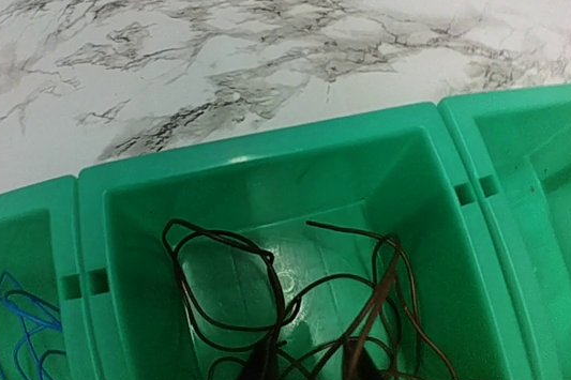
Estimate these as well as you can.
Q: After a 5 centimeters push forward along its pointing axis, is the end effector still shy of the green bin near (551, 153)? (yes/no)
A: yes
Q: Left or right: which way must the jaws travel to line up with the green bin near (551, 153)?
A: right
